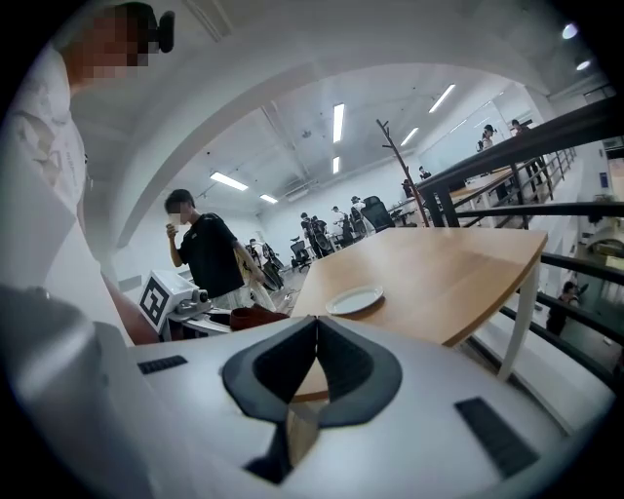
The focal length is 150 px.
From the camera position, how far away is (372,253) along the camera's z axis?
0.745 meters

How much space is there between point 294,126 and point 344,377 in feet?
11.965

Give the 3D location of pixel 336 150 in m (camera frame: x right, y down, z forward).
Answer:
(0.703, -3.030, 4.008)

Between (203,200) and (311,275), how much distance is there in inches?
154.79

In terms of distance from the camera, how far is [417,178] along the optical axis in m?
4.040

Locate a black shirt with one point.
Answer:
[212, 252]

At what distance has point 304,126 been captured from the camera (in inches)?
104.17

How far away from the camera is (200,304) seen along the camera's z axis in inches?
7.71

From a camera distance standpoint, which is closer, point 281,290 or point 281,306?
point 281,306

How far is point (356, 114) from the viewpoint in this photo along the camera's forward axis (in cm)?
262.4

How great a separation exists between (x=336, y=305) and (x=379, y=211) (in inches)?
81.04

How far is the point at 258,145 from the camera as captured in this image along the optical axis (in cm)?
263.5

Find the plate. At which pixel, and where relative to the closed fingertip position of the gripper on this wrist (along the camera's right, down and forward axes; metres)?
(355,299), offset (0.123, 0.088, 0.287)

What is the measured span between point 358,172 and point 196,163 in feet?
15.800

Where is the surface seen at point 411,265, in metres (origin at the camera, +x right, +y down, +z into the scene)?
(0.317, 0.053, 0.426)

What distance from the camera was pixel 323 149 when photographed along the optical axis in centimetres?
378.2

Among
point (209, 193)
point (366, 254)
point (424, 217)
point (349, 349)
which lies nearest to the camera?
point (349, 349)

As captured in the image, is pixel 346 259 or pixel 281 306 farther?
pixel 281 306

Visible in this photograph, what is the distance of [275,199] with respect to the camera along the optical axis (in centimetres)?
496.3
